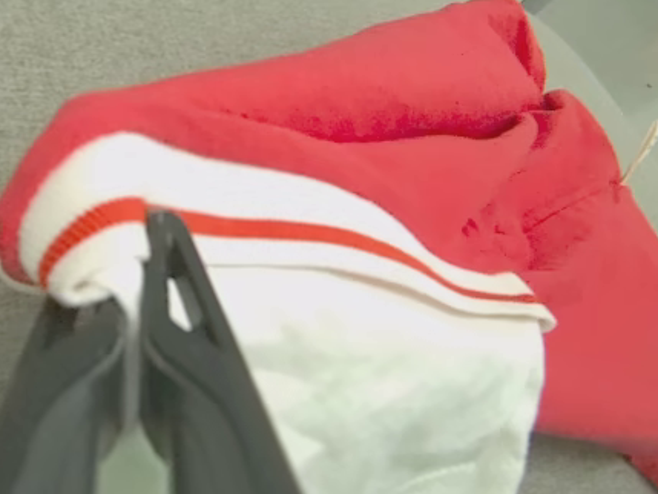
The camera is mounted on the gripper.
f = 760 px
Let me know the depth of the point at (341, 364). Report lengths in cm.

The camera is 14.2 cm from the point at (341, 364).

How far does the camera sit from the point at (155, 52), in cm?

26.5 cm, roughly.

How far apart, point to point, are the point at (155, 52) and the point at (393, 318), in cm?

About 15.8 cm, straight-line.

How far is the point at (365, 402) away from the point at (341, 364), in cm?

I'd say 1.0 cm.

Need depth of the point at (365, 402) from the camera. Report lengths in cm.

I'd say 14.7 cm.

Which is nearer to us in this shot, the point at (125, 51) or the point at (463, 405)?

the point at (463, 405)

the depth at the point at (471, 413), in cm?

17.2 cm.

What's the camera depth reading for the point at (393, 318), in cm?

The depth is 15.3 cm.

